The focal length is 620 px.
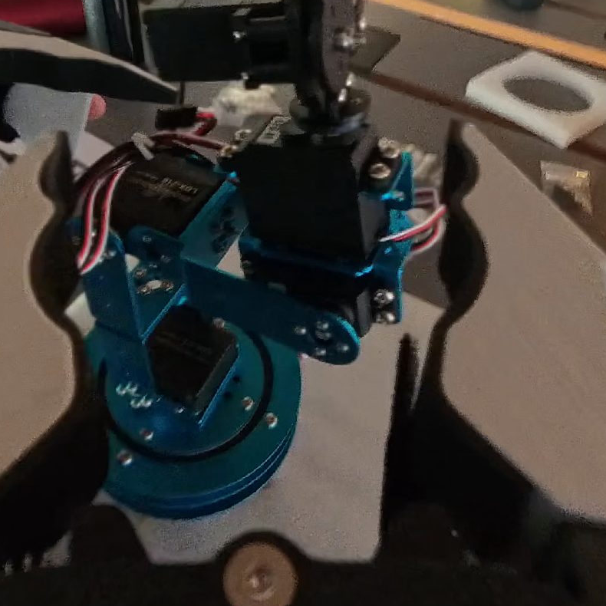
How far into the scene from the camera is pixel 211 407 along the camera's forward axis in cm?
31.5

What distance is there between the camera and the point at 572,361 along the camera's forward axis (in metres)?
0.081

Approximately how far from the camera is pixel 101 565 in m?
0.057

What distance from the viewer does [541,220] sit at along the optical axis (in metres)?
0.101

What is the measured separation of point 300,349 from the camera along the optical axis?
8.23 inches

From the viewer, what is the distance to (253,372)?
335 mm

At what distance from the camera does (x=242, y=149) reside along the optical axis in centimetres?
18.2

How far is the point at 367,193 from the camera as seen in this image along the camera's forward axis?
177mm

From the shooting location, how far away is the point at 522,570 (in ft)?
0.240
